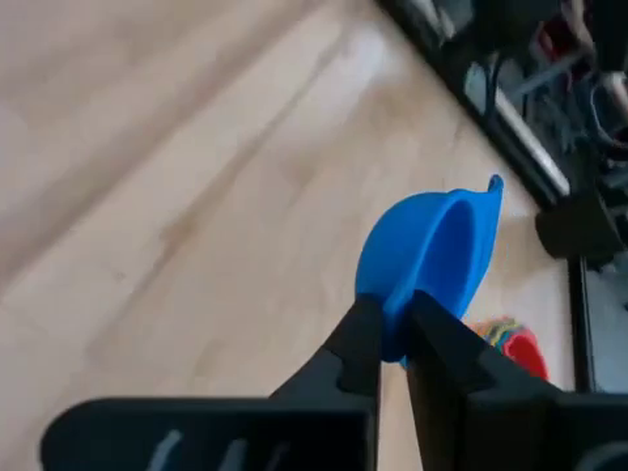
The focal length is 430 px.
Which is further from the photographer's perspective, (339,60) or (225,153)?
(339,60)

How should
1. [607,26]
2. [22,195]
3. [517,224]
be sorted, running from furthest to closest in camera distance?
1. [517,224]
2. [22,195]
3. [607,26]

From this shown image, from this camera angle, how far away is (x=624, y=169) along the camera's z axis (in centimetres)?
318.1

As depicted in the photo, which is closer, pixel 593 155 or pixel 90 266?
pixel 90 266

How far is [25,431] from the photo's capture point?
0.608ft

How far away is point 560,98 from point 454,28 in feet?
11.61

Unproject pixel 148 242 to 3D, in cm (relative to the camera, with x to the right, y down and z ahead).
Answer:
(-9.5, 0.4, 24.9)

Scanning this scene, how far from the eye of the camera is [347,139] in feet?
1.33

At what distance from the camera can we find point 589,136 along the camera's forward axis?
3459mm

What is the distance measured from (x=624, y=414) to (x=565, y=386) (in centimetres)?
57.5

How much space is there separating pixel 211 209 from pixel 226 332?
81 millimetres

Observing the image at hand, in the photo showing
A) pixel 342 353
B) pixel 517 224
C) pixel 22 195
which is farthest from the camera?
pixel 517 224

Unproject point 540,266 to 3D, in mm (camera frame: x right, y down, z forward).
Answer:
(327, 44, 584)

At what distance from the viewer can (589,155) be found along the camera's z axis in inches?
139.06

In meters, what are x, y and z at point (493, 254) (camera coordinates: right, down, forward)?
(0.223, 0.023, 0.506)

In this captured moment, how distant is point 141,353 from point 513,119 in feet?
2.19

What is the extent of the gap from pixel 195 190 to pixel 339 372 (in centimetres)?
23.7

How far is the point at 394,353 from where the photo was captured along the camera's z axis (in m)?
0.09

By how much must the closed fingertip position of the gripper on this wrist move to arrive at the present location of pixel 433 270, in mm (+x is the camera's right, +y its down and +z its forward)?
(21, -8, 29)

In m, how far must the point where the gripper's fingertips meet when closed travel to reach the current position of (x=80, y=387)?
0.17

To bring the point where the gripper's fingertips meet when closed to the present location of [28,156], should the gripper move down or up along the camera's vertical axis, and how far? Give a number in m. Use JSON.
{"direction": "up", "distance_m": 0.060}

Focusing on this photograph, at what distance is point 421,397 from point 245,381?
194 millimetres

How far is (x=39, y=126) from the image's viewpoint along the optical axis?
0.777 feet

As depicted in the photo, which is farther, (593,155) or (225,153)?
(593,155)

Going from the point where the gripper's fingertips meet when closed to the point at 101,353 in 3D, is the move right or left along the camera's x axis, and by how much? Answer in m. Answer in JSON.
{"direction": "left", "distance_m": 0.122}

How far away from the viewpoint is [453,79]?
0.58 meters

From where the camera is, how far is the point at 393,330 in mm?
91
